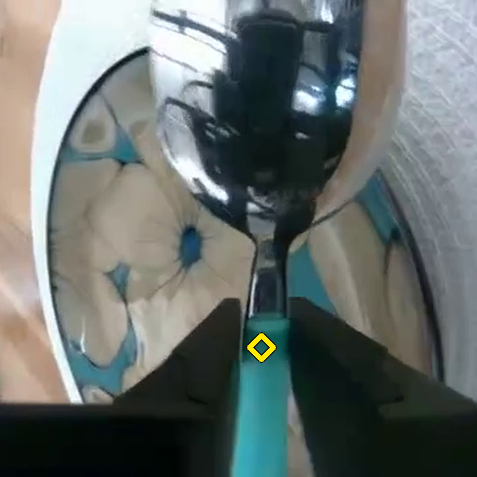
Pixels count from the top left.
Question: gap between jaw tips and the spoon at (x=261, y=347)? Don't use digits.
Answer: two centimetres

